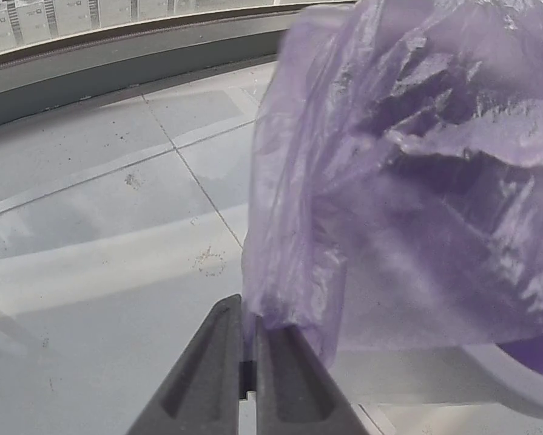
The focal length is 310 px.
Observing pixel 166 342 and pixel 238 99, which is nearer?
pixel 166 342

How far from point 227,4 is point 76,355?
1.826ft

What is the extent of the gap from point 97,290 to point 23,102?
262 millimetres

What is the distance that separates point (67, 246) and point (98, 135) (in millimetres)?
154

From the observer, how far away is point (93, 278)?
277 millimetres

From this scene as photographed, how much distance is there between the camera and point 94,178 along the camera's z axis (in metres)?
0.327

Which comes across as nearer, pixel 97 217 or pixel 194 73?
pixel 97 217

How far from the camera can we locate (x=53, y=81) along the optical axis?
0.318 meters

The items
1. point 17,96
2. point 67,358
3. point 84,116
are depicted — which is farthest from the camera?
point 84,116

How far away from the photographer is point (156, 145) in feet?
1.224

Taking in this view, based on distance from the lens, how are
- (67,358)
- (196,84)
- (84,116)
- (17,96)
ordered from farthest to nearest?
(196,84), (84,116), (17,96), (67,358)

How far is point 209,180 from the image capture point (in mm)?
367

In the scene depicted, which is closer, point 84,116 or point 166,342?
point 166,342

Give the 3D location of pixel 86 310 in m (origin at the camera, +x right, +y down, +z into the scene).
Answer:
(-0.164, 0.091, 0.262)

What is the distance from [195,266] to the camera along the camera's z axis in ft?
1.028

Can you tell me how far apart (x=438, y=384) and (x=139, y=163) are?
1.349 ft

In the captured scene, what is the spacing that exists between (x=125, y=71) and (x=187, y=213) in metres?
0.229

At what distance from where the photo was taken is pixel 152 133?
1.244ft

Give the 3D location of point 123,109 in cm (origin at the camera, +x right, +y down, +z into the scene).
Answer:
(-20.4, -14.2, 38.6)

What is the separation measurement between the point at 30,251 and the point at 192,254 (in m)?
0.166

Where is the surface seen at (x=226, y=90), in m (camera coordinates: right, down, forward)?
(-0.068, -0.193, 0.456)

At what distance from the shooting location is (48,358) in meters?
0.232

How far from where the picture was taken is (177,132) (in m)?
0.392
